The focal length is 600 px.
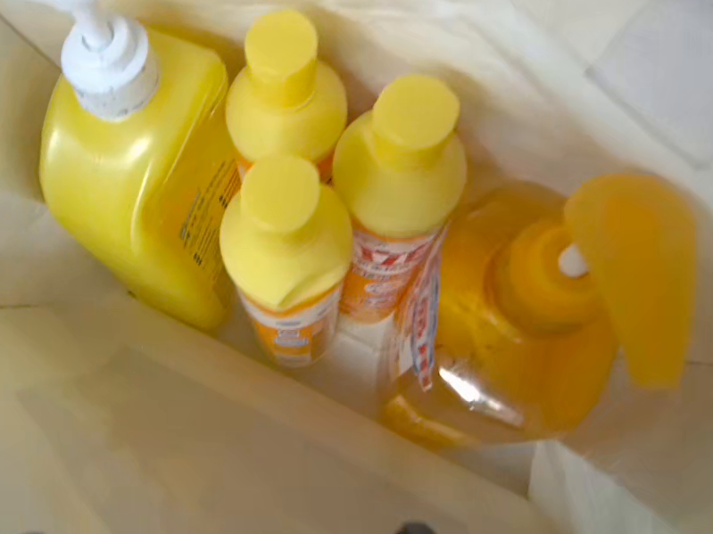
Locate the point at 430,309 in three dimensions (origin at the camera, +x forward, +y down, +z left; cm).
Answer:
(24.9, 1.5, -2.6)

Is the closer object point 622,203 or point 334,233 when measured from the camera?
point 622,203

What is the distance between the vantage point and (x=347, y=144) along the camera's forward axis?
248mm

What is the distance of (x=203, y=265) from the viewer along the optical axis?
0.320 m

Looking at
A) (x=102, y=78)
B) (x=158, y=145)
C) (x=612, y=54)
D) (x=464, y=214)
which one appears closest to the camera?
(x=612, y=54)

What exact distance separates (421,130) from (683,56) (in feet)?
0.240

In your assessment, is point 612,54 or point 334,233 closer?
point 612,54

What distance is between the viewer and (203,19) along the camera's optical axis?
0.250 meters

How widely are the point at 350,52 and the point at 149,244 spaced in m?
0.116

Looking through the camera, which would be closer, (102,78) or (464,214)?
(102,78)

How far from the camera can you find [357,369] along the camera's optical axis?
16.58 inches

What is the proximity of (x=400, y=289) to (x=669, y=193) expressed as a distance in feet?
0.563

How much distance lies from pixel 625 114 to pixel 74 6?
16.3 centimetres

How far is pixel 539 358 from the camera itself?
0.238 metres

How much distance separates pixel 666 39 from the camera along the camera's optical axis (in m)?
0.168

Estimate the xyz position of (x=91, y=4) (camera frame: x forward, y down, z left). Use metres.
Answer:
(0.181, -0.082, 0.088)

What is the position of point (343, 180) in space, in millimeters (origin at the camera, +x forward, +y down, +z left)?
(250, -34, 7)

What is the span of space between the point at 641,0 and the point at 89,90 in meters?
0.170

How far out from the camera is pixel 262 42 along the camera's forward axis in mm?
215

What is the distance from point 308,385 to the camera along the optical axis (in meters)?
0.412

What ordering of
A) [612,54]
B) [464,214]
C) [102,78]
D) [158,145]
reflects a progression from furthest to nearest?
[464,214], [158,145], [102,78], [612,54]

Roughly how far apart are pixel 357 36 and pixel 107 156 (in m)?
0.112

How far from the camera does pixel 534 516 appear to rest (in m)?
0.386
